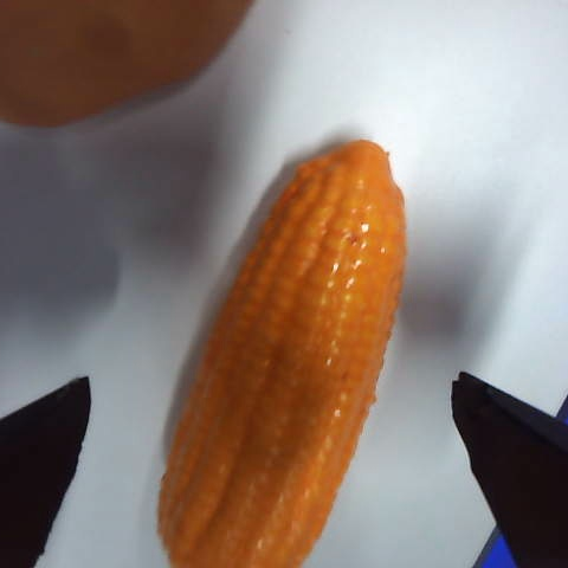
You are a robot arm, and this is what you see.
Estimate how far from the lens the corn is. No need to be exact. Say it as you would aloud. Fourteen centimetres.
